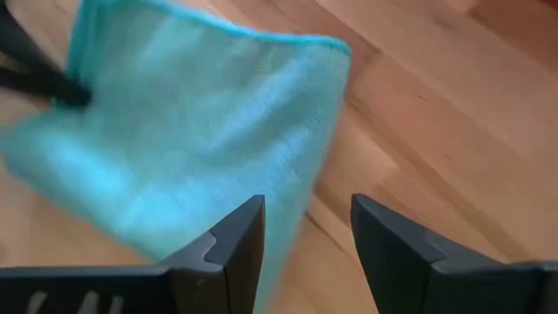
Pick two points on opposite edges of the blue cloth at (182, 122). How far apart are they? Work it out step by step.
Physical span ≈ 15.7 cm
Endpoints: (122, 242), (232, 25)
Span in the image = √((232 − 122)² + (242 − 25)²) = 243 px
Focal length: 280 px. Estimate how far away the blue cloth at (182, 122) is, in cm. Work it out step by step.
Distance from the camera = focal length × physical span ÷ span in the image = 280 × 15.7 ÷ 243 = 18.1 cm
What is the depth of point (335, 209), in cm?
16.0
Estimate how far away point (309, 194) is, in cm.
16.4
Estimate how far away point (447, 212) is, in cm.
14.8
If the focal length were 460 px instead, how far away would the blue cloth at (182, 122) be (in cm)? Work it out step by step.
Distance from the camera = focal length × physical span ÷ span in the image = 460 × 15.7 ÷ 243 = 29.7 cm
